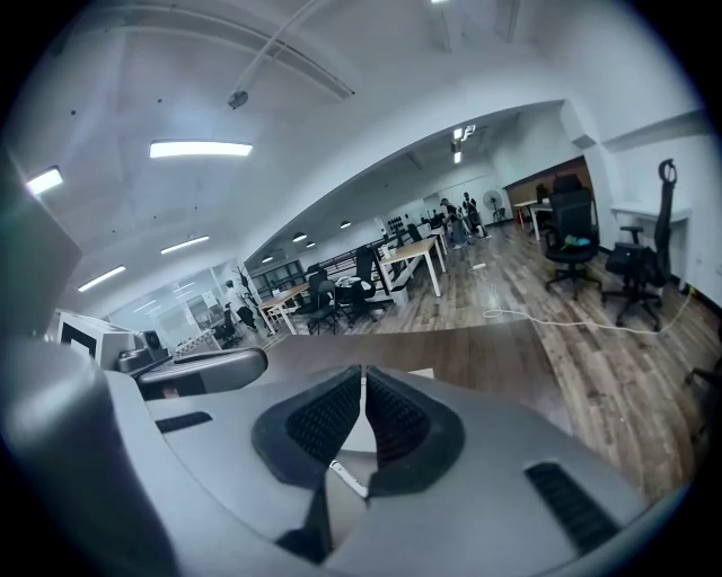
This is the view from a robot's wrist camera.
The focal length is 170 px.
Which has the larger depth value, the surface at (317, 295) or the surface at (428, 362)?
Answer: The surface at (317, 295).
Tell me the distance from the viewpoint to the surface at (480, 291).
Answer: Roughly 1.91 m.
How far is the surface at (317, 295) away from the surface at (349, 142)?
Answer: Roughly 2.44 m.
From the surface at (357, 308), how far is the surface at (443, 299)?
Answer: Roughly 1.34 m.
